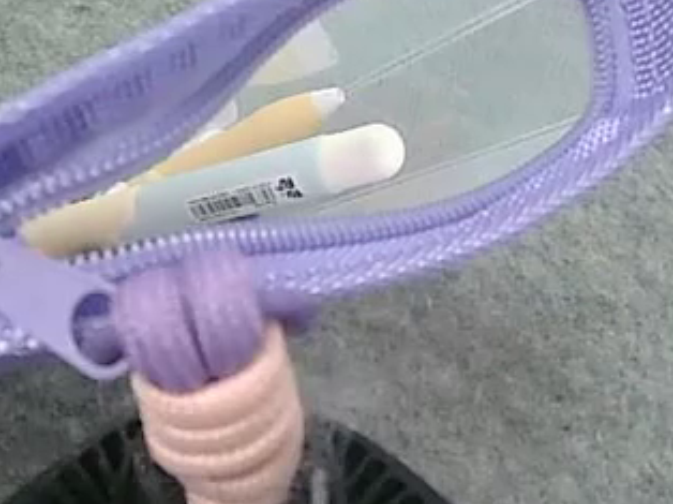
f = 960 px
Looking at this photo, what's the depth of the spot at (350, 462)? 0.118 meters
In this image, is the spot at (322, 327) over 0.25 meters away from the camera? Yes
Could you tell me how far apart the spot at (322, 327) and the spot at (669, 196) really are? 0.187 meters
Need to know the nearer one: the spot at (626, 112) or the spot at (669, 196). The spot at (626, 112)
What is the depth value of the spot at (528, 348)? 0.358 meters
